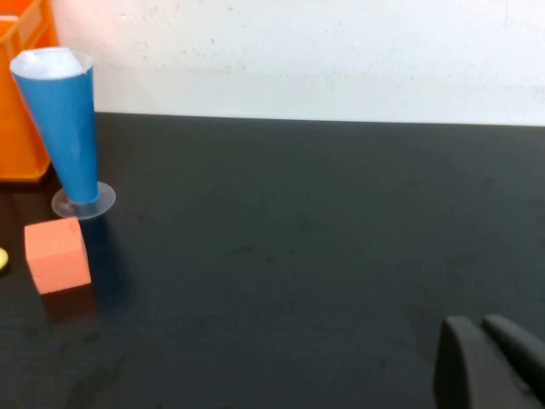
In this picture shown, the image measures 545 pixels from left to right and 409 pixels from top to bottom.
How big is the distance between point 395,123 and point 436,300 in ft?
0.890

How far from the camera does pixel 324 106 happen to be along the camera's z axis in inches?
23.90

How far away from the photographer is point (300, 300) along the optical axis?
0.387m

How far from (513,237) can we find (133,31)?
16.74 inches

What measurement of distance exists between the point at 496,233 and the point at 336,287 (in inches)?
6.56

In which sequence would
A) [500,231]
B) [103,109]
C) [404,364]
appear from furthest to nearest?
1. [103,109]
2. [500,231]
3. [404,364]

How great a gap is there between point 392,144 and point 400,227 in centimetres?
14.2

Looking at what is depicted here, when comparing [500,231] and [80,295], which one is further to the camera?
[500,231]

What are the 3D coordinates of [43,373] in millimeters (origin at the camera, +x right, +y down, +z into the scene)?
(-143, 99, 328)

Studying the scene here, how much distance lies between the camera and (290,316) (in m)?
0.374

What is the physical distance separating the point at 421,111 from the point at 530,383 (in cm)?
56.2

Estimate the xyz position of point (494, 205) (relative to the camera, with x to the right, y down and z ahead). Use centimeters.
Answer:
(21.2, -0.9, 49.3)

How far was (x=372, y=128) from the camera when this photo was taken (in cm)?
59.6

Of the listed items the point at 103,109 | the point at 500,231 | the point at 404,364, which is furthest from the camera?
the point at 103,109

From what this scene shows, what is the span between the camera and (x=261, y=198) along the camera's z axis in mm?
482

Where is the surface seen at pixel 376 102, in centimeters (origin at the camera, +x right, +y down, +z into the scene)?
(12.3, -13.2, 60.4)

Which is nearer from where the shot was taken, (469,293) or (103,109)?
(469,293)

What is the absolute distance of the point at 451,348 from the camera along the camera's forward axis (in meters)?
0.106

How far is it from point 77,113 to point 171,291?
0.153m

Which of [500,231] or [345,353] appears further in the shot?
[500,231]

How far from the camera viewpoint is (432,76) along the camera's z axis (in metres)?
0.583

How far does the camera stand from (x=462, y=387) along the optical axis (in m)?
0.097

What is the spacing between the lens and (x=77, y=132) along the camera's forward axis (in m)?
0.408
